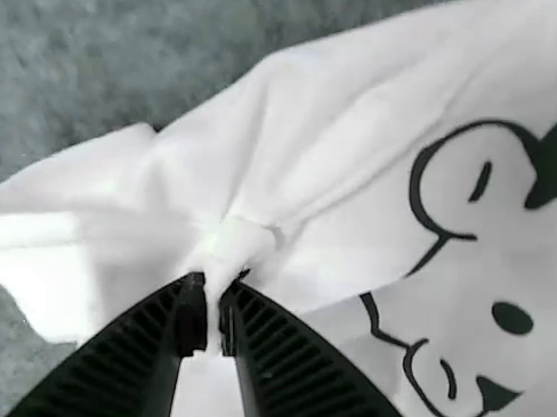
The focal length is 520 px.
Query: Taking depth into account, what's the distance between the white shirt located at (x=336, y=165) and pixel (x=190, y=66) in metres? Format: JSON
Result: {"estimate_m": 0.041}
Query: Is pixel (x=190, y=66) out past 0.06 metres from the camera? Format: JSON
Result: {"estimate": true}
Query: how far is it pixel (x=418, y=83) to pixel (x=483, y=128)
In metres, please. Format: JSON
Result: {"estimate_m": 0.019}
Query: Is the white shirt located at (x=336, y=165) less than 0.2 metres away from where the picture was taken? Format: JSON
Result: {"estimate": true}
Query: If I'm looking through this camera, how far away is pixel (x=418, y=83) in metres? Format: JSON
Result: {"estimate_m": 0.115}
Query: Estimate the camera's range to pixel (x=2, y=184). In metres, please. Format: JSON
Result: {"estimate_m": 0.123}
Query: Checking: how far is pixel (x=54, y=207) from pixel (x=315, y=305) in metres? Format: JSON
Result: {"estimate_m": 0.070}
